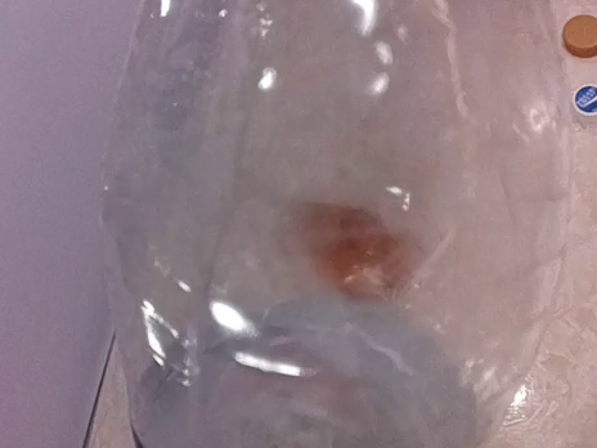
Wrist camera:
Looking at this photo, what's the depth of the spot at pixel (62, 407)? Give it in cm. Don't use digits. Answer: Fifty-nine centimetres
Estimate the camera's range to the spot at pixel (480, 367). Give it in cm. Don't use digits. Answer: Twenty-nine centimetres
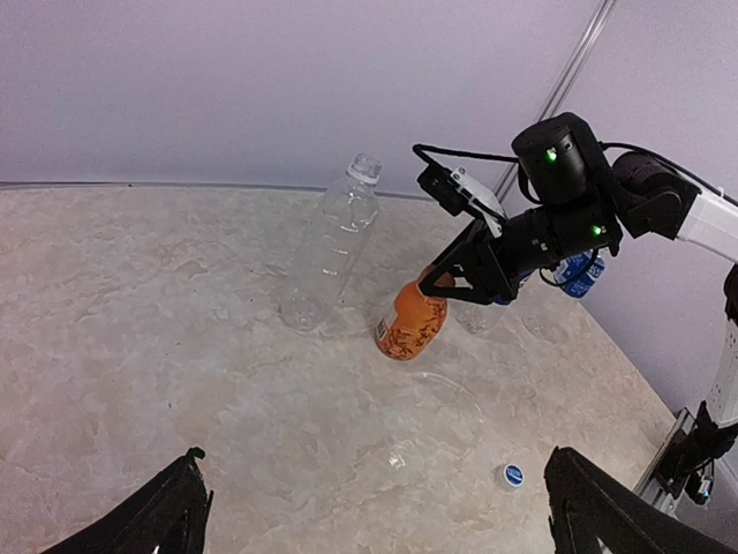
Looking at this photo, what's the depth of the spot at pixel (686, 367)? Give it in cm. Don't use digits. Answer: Sixty-nine centimetres
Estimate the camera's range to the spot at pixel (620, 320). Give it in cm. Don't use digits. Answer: Eighty-two centimetres
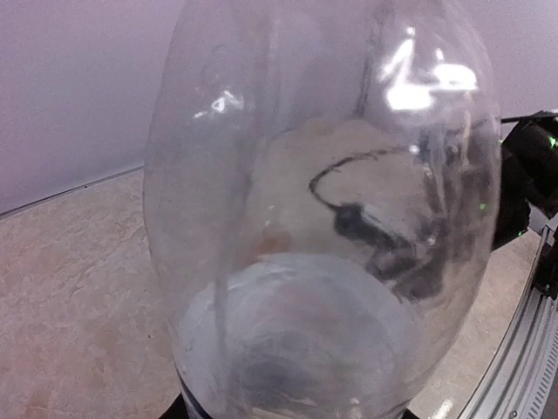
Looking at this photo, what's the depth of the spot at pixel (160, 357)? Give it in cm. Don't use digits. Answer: Thirty-two centimetres
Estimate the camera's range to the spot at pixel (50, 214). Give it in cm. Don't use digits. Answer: Forty-seven centimetres
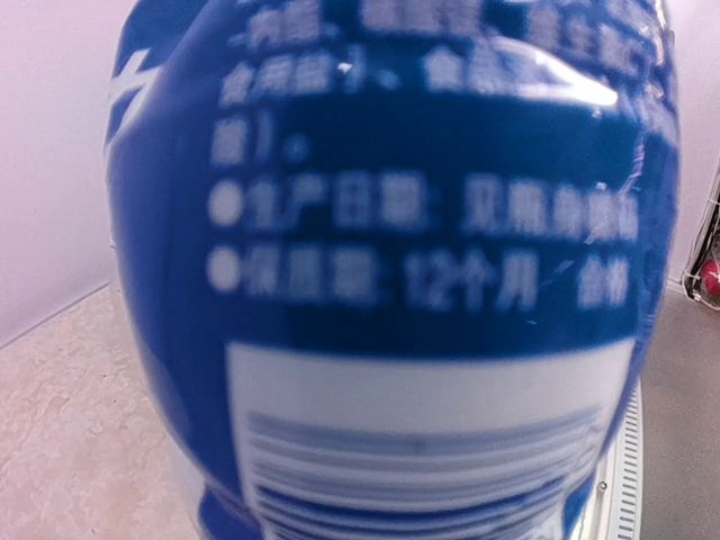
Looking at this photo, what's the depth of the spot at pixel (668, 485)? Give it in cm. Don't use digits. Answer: Thirty centimetres
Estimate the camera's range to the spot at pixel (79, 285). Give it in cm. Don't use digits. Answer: Fifty-eight centimetres
